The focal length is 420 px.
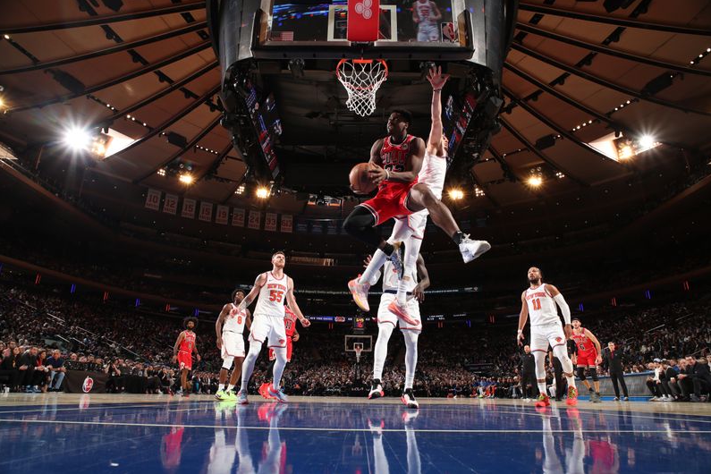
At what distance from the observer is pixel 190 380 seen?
19.0 metres

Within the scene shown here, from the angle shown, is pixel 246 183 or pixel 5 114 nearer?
pixel 5 114

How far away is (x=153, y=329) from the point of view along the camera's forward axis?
3022 centimetres

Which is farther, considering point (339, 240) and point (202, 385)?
point (339, 240)

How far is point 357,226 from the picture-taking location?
16.1 feet

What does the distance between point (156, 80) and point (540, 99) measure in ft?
46.0

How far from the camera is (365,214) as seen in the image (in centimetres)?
500

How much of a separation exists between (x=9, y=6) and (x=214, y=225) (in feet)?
71.3

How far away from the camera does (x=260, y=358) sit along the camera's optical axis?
105 feet

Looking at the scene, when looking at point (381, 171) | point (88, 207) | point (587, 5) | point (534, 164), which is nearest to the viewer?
point (381, 171)

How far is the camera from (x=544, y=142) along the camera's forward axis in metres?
18.8

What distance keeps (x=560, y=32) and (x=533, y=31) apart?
3.48 feet

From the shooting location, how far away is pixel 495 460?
1732mm

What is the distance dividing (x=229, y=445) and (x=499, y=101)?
33.0 ft

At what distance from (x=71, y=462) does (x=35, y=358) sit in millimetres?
14521

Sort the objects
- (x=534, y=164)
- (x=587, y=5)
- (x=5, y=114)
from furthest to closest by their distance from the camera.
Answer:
(x=534, y=164) → (x=5, y=114) → (x=587, y=5)

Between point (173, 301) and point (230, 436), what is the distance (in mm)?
33620

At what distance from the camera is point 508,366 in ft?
95.5

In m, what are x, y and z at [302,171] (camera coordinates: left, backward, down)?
(1.71, -13.71, -2.14)

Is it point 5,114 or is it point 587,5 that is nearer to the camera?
point 587,5

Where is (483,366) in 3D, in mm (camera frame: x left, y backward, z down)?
(-9802, -32410, 9905)

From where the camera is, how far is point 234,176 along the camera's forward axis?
2533cm

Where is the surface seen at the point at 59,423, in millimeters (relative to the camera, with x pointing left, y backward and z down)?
(1986, -2837, 1250)
